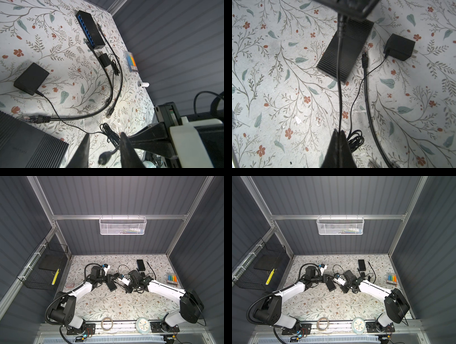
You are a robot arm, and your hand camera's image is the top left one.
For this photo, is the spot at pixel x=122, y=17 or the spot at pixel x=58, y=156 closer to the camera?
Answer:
the spot at pixel x=58, y=156
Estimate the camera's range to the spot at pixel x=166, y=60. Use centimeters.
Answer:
62.3 centimetres
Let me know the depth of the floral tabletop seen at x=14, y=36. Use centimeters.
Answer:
18.4 centimetres
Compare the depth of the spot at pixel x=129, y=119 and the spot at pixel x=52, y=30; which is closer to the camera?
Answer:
the spot at pixel x=52, y=30
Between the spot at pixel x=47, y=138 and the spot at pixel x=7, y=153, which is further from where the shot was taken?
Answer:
the spot at pixel x=47, y=138
